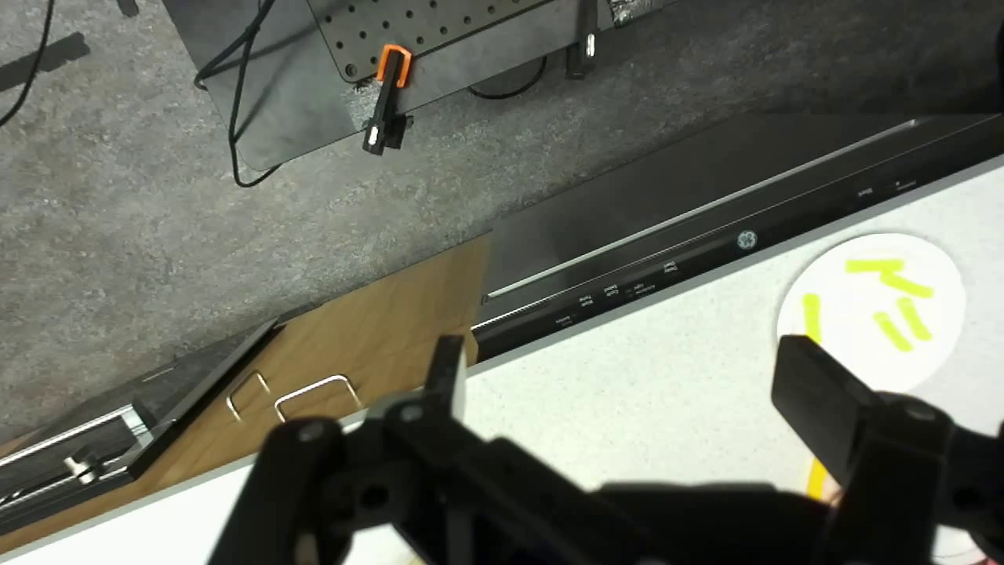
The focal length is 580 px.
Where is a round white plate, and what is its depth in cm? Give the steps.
Location: (851, 326)
Edges: (807, 265), (956, 344)
Span in the image = √((956 - 807)² + (344 - 265)²) = 169 px
Actual span ≈ 16.6 cm
Distance from the camera = focal length · actual span / span in the image = 580 · 16.6 / 169 = 57.0 cm
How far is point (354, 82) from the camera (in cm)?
56.0
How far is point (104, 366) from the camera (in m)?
1.498
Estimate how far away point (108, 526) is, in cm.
64.9
